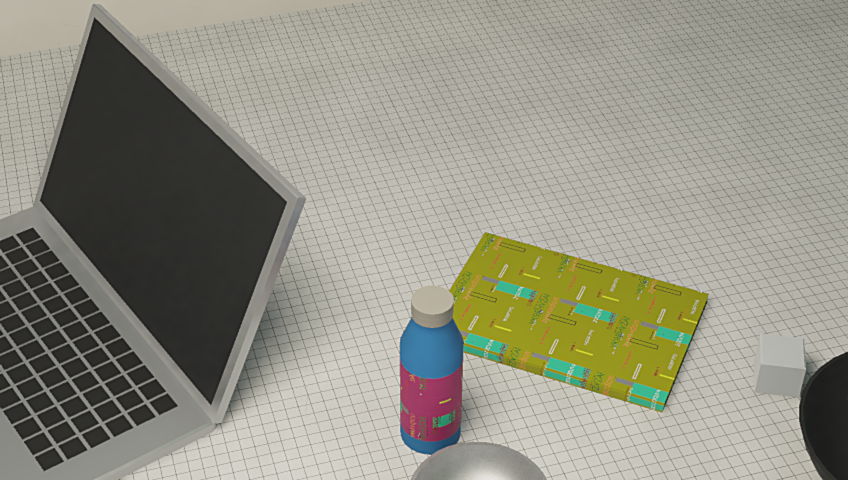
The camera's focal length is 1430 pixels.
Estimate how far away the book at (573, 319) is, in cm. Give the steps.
Actual span ≈ 20.2 cm
Edge pixels: (454, 283), (686, 353)
Apparent span = √((686 − 454)² + (353 − 283)²) = 242 px
Depth = focal length × actual span / apparent span = 1430 × 20.2 / 242 = 119.4 cm
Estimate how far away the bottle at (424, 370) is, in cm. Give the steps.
Actual span ≈ 4.5 cm
Edge pixels: (400, 370), (462, 370)
Apparent span = 462 − 400 = 62 px
Depth = focal length × actual span / apparent span = 1430 × 4.5 / 62 = 103.8 cm
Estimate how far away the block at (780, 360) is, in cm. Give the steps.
Actual span ≈ 4.6 cm
Edge pixels: (776, 394), (783, 336)
Apparent span = √((783 − 776)² + (394 − 336)²) = 58 px
Depth = focal length × actual span / apparent span = 1430 × 4.6 / 58 = 113.4 cm
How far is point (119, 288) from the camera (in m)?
1.183
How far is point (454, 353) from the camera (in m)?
1.023
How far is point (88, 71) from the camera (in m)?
1.216
